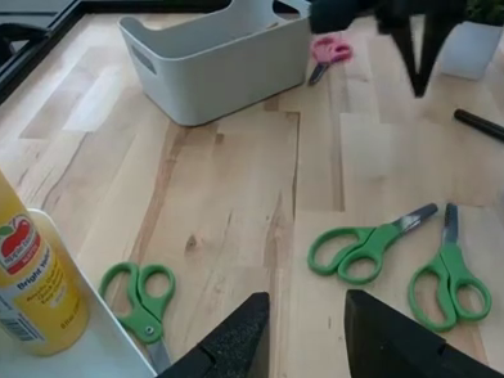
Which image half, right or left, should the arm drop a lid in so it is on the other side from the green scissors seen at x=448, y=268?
Left
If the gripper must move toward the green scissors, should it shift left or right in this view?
Right
